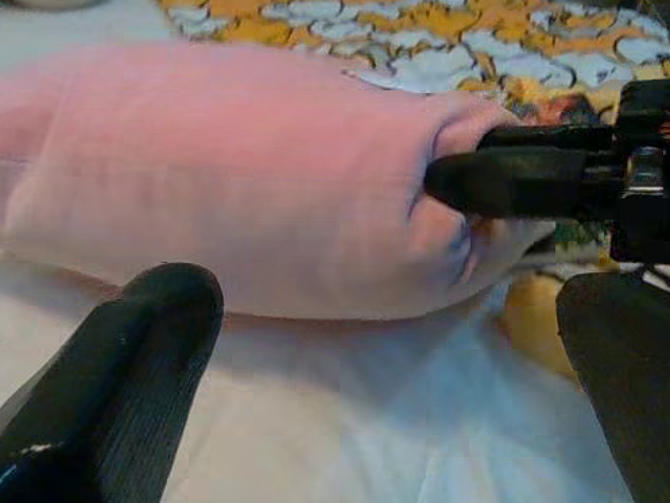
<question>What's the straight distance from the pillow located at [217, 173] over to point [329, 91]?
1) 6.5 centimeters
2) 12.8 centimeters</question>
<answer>1</answer>
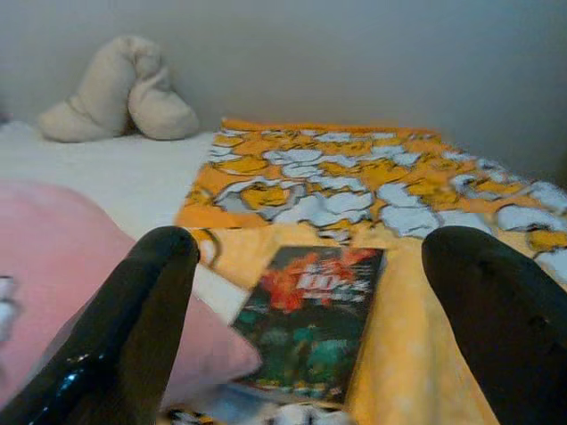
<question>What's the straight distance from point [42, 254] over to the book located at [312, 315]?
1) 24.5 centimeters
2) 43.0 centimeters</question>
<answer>1</answer>
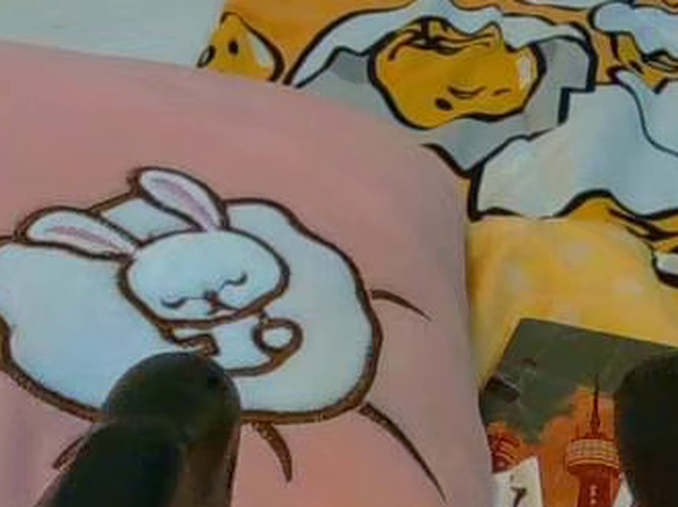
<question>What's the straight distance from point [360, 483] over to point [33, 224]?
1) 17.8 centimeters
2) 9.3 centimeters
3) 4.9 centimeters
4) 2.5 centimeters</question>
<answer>2</answer>
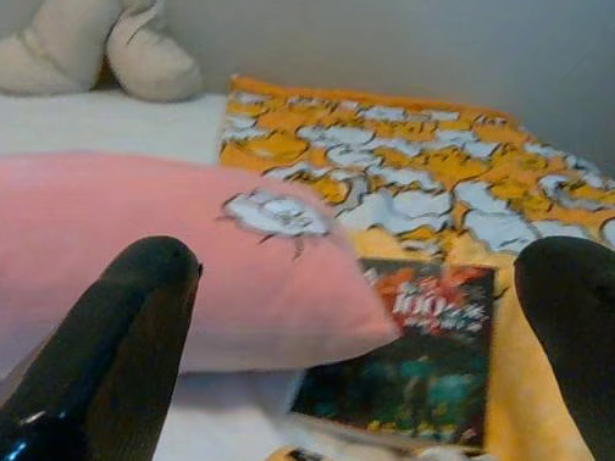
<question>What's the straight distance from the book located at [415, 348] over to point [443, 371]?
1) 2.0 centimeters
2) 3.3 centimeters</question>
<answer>2</answer>
